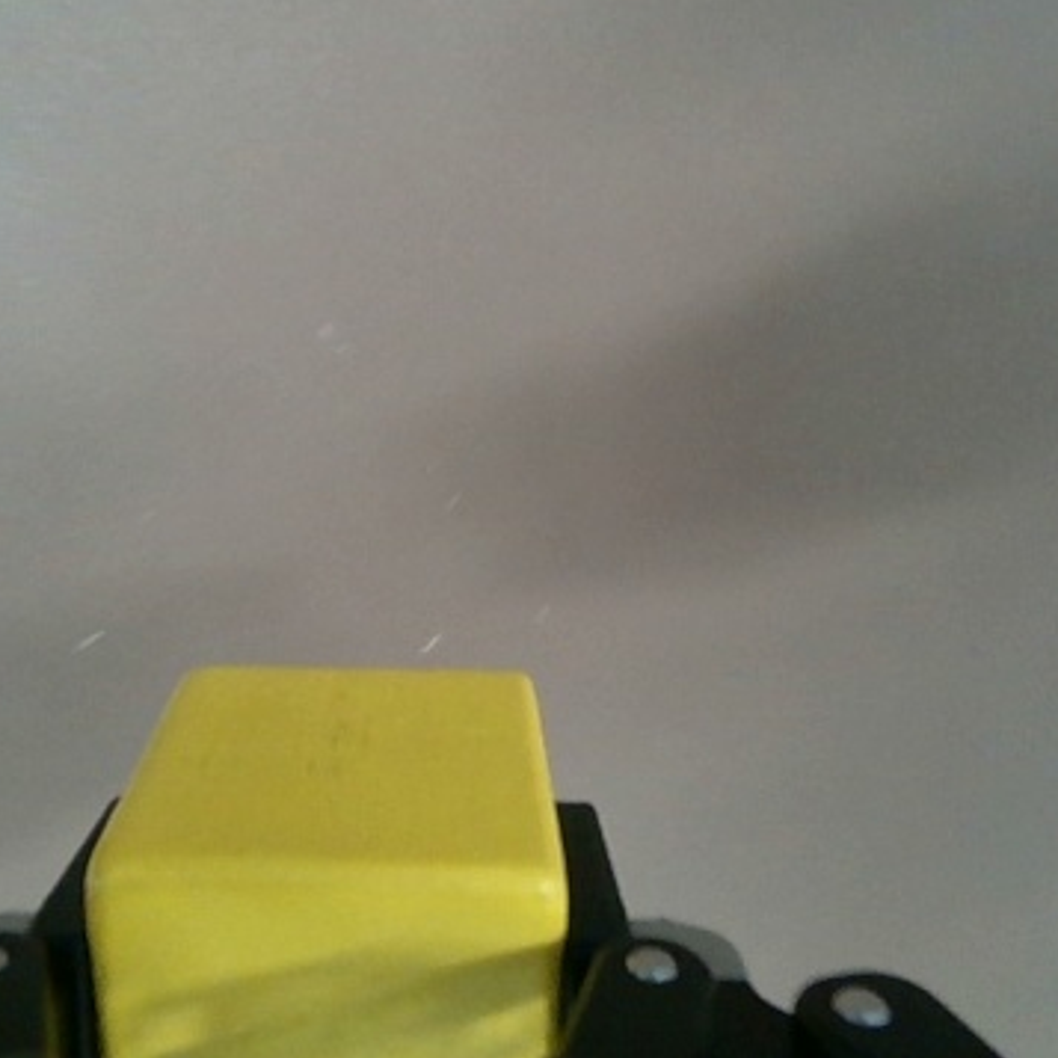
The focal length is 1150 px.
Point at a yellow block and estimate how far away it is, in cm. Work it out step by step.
Pixel: (324, 890)
Endpoints: (90, 912), (564, 912)
Size in the image = 564 − 90 = 474 px
Actual size ≈ 5.0 cm
Depth = focal length × actual size / size in the image = 1150 × 5.0 / 474 = 12.1 cm
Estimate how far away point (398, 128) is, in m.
0.270
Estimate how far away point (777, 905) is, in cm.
36.0
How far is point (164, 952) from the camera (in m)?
0.122
